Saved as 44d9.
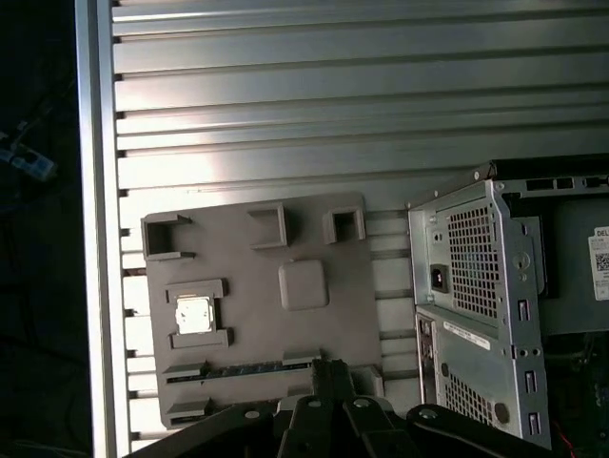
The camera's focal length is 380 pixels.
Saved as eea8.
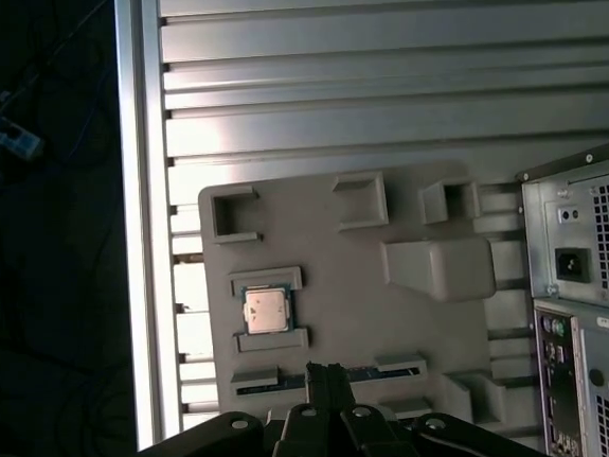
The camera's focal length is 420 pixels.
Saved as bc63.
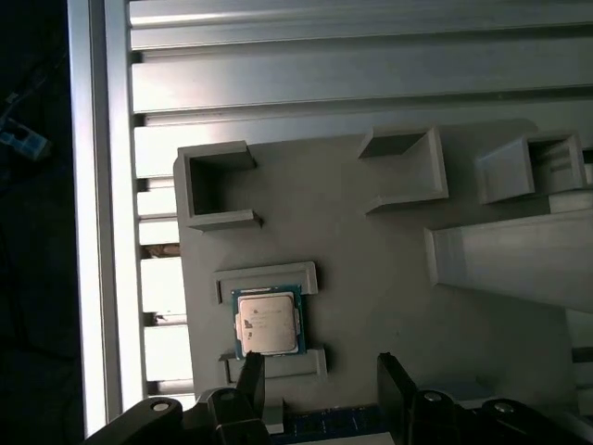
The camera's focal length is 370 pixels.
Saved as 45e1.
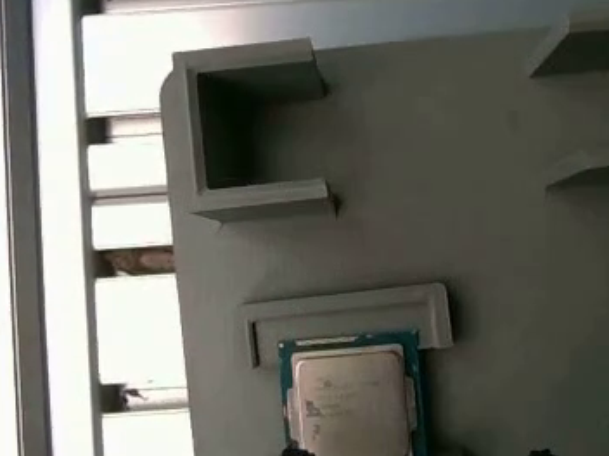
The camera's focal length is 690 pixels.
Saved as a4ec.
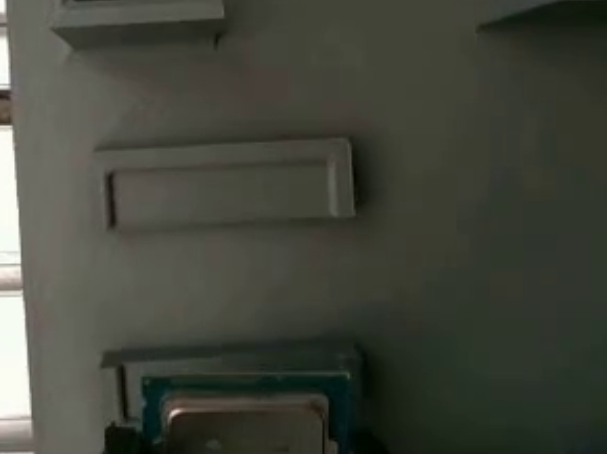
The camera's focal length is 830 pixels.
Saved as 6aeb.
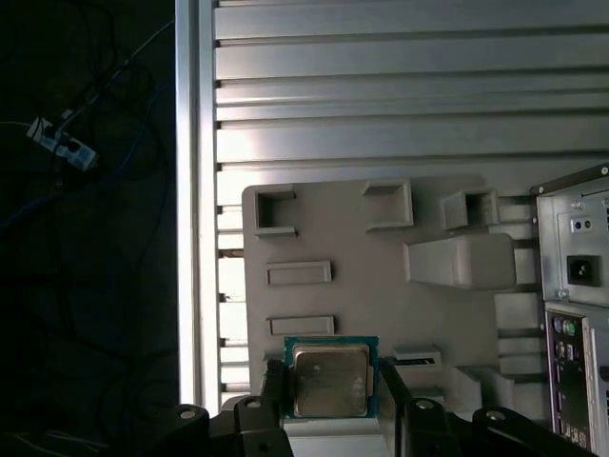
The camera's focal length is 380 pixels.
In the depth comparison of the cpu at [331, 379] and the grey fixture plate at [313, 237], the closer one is the cpu.
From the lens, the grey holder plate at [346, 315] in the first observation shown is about 0.367 m away.
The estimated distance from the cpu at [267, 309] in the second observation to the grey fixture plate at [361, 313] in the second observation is 0.075 m.
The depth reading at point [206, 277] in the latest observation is 0.340 m.
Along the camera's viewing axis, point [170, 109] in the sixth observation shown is 1.189 m out.
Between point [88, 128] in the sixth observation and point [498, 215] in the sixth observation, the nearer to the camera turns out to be point [498, 215] in the sixth observation.
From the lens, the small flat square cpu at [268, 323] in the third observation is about 0.195 m away.
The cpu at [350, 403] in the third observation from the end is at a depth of 0.181 m.
